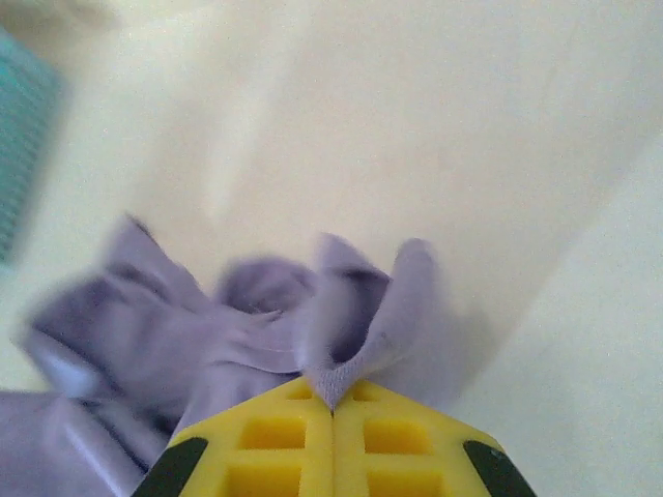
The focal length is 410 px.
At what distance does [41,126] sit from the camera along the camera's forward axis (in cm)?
51.8

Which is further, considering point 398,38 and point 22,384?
point 22,384

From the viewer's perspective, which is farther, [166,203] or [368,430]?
[166,203]

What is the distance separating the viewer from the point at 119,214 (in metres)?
0.42

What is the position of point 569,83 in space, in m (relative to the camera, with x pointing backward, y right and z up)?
(-0.260, 0.155, 0.107)

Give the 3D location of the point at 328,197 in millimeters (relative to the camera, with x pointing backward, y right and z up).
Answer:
(-318, 0, 40)

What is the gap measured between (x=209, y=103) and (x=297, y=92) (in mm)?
103

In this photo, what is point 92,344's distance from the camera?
13.69 inches

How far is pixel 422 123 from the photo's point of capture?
29.9cm

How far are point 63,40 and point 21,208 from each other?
0.25 m

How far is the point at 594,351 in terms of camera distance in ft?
0.73

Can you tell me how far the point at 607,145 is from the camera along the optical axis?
24.2 centimetres

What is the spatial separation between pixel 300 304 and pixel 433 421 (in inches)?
9.11

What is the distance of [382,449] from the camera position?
7.3 centimetres

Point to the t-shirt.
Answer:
(352, 331)

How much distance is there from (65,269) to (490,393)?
440mm

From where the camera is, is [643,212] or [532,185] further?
[532,185]

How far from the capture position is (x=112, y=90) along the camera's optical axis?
0.48 m
